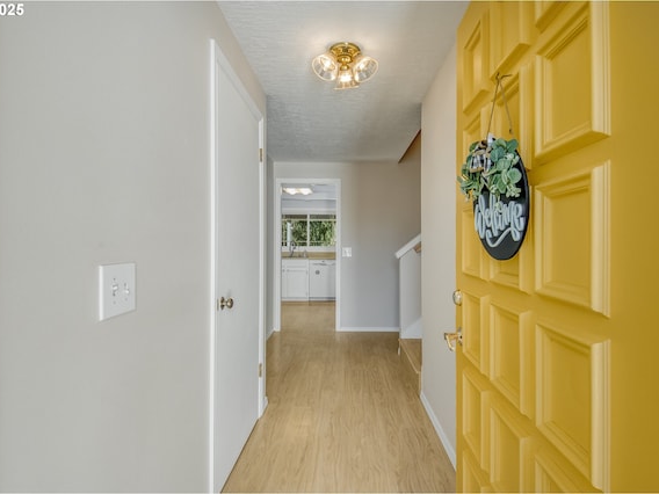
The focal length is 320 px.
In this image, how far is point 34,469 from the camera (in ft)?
2.00

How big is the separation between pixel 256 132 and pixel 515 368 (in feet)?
6.29

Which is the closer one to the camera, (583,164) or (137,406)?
(583,164)

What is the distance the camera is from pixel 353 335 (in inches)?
160

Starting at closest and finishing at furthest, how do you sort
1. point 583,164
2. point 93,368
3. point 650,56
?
point 650,56 < point 583,164 < point 93,368

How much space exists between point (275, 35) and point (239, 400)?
6.37 feet

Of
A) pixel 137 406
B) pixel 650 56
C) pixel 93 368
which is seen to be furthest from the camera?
pixel 137 406

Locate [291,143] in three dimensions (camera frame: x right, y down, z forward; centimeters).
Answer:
(-40, -112, 343)

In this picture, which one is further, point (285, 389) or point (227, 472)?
point (285, 389)

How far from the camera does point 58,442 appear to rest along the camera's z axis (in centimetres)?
66

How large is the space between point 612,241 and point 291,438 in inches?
78.0

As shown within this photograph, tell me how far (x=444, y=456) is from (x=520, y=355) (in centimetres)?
136

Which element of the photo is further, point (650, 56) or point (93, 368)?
point (93, 368)

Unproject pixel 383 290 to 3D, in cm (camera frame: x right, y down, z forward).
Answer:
(74, 59, 428)

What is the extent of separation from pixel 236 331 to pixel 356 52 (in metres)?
1.64

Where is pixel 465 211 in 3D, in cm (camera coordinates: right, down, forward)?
(48, -12, 109)

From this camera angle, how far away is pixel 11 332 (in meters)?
0.57

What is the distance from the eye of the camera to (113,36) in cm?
80

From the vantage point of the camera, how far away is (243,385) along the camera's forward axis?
1831 millimetres

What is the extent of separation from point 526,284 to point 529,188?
0.23 m

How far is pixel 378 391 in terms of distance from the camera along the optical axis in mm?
2517

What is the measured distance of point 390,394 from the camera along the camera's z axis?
2.46 m

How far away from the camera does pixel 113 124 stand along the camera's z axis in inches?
31.4
